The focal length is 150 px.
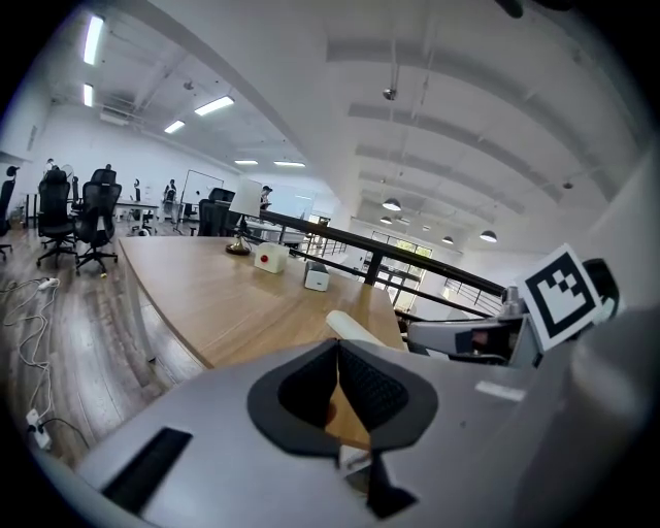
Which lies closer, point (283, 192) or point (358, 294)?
point (358, 294)

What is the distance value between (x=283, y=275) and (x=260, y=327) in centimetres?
34.7

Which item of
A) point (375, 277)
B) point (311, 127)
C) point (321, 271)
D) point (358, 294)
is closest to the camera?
point (321, 271)

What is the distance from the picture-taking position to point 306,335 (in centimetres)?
32.7

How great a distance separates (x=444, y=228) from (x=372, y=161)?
12.513ft

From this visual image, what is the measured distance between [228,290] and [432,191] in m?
5.789

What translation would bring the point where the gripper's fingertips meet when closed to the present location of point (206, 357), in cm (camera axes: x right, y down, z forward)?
(-20.3, 9.4, 7.3)

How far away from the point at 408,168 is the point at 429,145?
1061mm

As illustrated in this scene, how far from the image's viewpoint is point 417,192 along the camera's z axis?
174.76 inches

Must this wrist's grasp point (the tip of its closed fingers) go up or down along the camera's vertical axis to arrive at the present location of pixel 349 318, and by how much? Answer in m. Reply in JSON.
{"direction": "down", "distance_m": 0.092}

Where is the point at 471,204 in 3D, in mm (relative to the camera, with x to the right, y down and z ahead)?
(4622, -1937, 3904)

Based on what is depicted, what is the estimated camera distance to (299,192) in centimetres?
481.6

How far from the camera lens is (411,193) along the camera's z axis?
4.573 meters

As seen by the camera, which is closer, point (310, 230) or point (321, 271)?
point (321, 271)

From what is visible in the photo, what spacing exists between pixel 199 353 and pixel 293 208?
5.105m

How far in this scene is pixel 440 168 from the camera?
10.415ft

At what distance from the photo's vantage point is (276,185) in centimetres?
489.8

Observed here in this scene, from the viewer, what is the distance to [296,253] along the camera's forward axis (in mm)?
1114

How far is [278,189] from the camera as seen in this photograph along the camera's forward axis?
4873 mm

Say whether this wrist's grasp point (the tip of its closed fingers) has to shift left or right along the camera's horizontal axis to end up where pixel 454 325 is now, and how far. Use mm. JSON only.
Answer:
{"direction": "right", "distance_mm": 105}

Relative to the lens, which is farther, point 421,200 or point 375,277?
point 421,200

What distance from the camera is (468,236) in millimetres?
4947

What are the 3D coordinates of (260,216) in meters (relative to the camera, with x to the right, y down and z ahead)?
(-0.552, -0.369, 1.120)

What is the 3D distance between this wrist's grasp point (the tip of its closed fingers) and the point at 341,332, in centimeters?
27.0

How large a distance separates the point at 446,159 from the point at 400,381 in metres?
4.596

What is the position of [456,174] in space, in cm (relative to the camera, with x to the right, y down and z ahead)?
(327.9, -233.2, 309.8)

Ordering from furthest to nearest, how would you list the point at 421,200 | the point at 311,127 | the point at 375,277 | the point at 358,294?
the point at 421,200 > the point at 311,127 > the point at 375,277 > the point at 358,294
